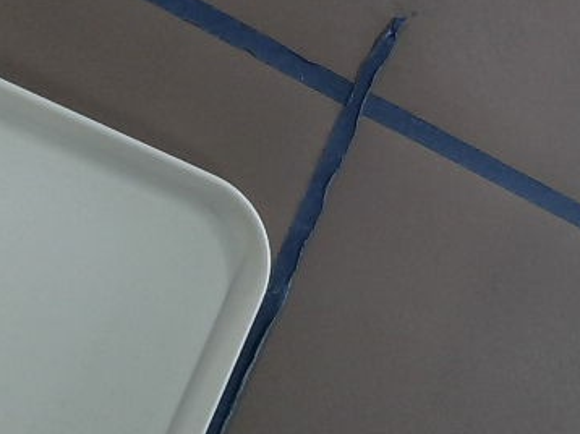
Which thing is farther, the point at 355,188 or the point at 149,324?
the point at 355,188

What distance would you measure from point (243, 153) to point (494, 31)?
12.3cm

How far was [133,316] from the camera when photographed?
10.91 inches

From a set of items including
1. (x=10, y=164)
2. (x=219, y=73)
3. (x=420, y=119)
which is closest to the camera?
(x=10, y=164)

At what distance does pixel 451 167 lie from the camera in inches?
12.40

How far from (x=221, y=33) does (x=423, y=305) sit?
0.137 metres

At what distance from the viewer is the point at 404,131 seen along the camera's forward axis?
12.14 inches

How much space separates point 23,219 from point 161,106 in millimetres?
63

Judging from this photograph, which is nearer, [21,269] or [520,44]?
[21,269]

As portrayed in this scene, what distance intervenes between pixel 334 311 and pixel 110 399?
9.0 cm

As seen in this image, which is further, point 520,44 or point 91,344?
point 520,44

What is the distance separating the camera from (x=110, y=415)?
0.276 m

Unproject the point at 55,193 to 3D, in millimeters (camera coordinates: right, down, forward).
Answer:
(-82, -8, 269)

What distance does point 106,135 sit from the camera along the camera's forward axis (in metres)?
0.268

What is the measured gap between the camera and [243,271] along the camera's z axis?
285 mm

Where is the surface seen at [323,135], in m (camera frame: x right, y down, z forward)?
(0.013, -0.033, 0.298)

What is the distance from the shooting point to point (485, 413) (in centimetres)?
32.3

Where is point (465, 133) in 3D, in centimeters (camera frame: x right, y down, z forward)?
(7.5, -3.6, 31.7)

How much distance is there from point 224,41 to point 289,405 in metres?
0.143

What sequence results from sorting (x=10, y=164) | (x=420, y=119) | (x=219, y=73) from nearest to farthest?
(x=10, y=164)
(x=219, y=73)
(x=420, y=119)

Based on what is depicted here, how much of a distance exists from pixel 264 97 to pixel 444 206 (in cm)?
8.9

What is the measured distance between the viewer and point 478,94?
1.042ft

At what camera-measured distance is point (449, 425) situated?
31.8 cm
